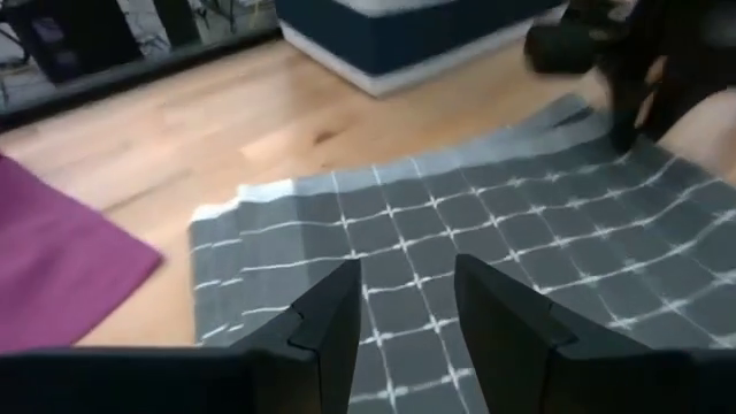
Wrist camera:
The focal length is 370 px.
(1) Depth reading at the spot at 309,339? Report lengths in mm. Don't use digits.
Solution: sixty-one millimetres
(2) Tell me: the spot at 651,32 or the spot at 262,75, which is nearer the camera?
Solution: the spot at 651,32
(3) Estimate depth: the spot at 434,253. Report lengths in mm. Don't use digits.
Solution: two hundred sixty millimetres
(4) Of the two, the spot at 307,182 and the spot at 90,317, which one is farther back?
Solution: the spot at 307,182
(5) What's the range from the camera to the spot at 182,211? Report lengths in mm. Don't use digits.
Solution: two hundred ninety-one millimetres
